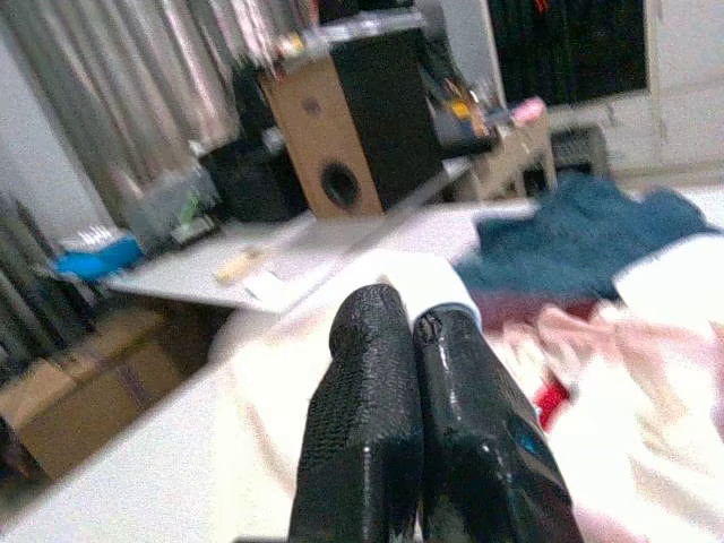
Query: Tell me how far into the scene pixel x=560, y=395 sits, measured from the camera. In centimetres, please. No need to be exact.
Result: 32cm or so.
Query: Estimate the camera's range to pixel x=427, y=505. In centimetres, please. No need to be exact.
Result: Around 6cm.
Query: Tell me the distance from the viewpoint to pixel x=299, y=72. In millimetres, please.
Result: It's roughly 919mm from the lens.
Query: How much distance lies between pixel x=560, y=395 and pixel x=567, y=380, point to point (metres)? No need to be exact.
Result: It's about 0.01m.
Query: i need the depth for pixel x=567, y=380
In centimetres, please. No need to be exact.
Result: Maybe 32cm.
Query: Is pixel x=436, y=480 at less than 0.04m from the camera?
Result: no
